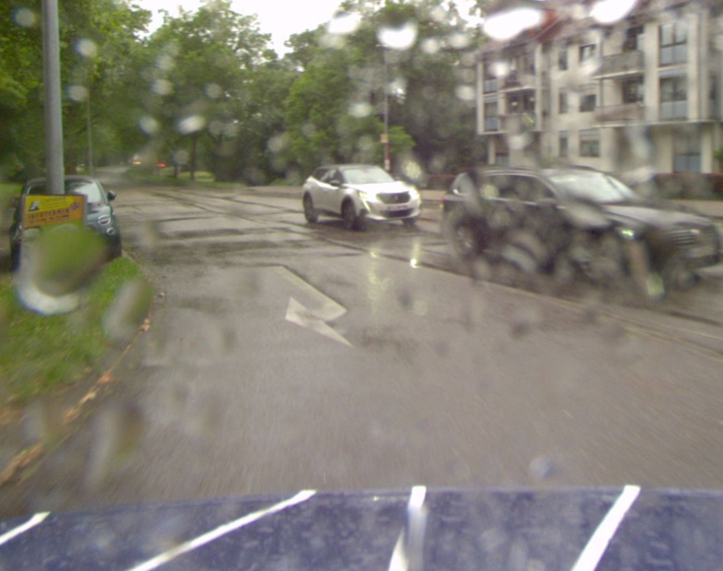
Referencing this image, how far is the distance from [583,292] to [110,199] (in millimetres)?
8704

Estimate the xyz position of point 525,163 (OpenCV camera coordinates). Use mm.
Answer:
(11195, -8213, 41134)

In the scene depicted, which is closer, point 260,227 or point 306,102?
point 260,227

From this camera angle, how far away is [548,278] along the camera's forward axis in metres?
8.87

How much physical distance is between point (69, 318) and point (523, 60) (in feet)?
127

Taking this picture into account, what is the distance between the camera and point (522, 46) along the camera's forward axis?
37.6 metres

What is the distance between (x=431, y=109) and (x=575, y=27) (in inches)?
567

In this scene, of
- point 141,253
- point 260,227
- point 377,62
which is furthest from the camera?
point 377,62

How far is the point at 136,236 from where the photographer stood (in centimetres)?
1694

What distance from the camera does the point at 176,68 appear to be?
198ft

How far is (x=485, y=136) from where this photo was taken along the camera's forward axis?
5139 centimetres

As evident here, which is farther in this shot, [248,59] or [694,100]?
[248,59]

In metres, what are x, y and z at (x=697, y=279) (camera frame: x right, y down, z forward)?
(3.98, -0.05, 7.20)

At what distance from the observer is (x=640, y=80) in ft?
102

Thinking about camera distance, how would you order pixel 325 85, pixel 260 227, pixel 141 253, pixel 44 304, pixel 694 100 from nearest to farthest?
pixel 44 304
pixel 141 253
pixel 260 227
pixel 694 100
pixel 325 85

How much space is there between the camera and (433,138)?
1983 inches

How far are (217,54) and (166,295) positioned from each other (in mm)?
53902

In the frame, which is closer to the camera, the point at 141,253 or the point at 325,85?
the point at 141,253

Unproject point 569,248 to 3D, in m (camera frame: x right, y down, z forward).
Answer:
(2.63, -0.46, 7.74)

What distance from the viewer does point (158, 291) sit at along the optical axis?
961cm

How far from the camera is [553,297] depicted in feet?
25.4

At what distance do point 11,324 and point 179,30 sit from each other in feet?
208

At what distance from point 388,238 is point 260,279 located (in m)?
4.83
